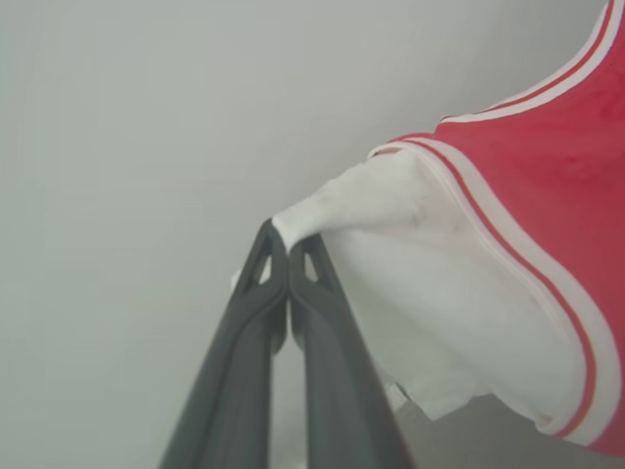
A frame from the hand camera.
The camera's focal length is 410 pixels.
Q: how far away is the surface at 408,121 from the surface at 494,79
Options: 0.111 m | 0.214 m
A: 0.111 m
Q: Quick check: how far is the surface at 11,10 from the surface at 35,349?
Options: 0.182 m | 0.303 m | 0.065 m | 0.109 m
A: 0.303 m
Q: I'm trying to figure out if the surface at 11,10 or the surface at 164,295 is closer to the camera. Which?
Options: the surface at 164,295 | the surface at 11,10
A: the surface at 11,10
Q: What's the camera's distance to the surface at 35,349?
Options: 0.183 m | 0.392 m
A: 0.392 m
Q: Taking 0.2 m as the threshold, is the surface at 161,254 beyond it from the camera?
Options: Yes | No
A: Yes
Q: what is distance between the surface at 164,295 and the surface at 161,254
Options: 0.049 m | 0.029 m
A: 0.049 m
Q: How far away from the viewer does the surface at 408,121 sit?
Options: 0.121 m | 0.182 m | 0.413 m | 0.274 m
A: 0.413 m
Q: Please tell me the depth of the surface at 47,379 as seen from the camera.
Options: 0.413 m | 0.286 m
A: 0.413 m
